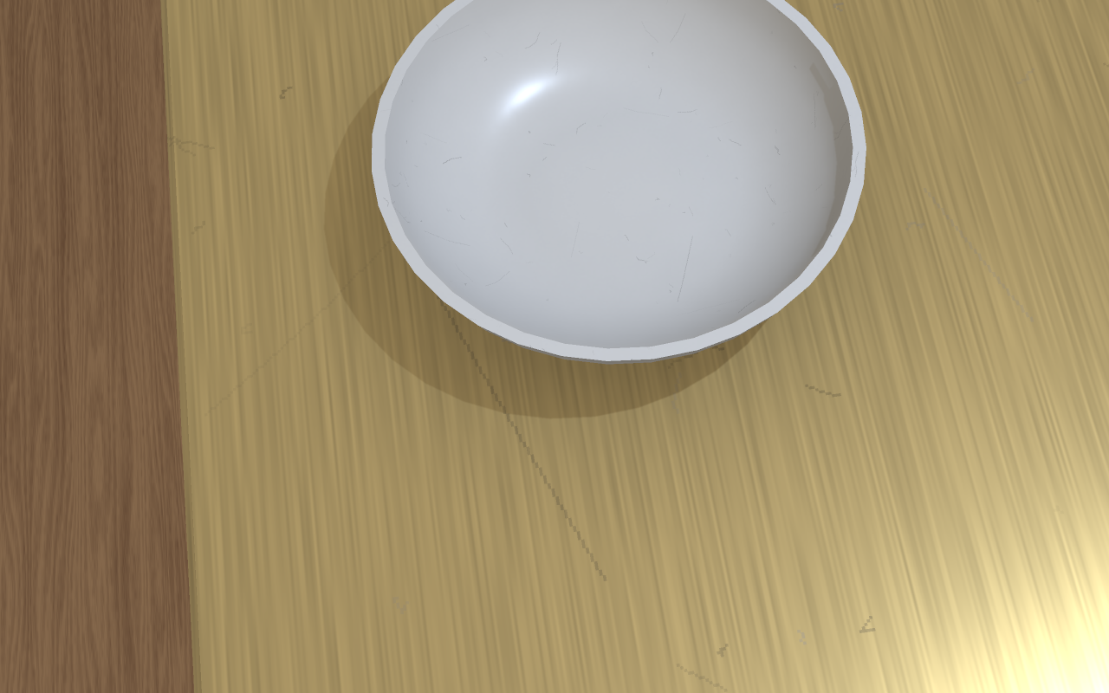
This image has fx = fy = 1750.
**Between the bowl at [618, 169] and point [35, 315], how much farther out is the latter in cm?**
Point [35, 315] sits 73.0 cm further back.

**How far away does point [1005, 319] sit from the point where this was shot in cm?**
Close to 40.1 cm.

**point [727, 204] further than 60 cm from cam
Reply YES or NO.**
NO

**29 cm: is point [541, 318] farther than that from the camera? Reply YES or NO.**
YES

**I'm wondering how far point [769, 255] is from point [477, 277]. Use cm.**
Estimated: 6.7 cm.

